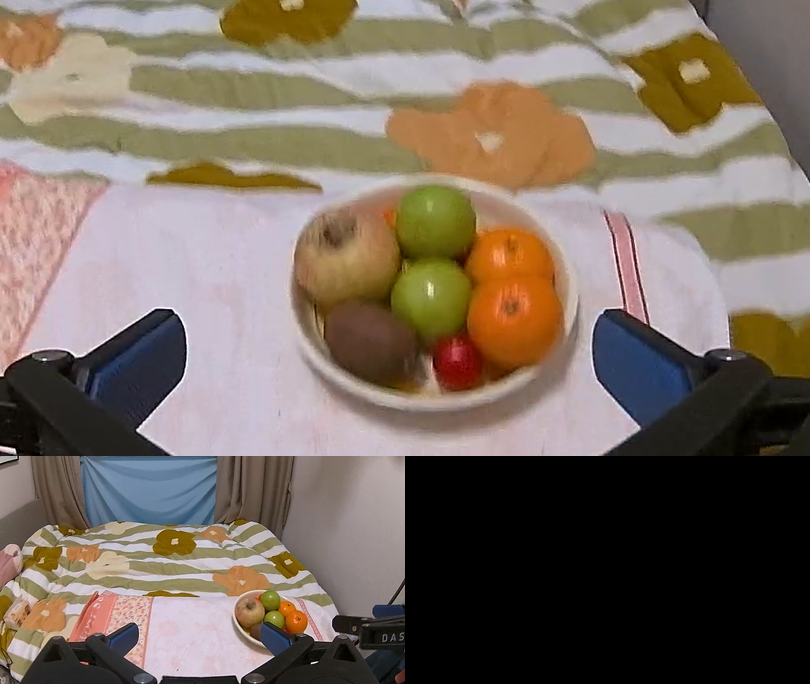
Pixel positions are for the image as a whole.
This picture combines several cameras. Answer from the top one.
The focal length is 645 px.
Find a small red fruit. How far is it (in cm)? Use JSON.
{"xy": [457, 363], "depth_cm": 38.9}
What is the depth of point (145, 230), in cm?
52.9
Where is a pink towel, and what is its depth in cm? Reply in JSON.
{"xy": [202, 289], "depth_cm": 47.8}
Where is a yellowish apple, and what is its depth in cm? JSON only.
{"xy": [345, 255], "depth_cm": 41.6}
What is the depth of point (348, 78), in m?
0.992
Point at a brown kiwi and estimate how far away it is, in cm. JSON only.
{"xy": [373, 341], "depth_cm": 38.4}
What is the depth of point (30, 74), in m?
1.054
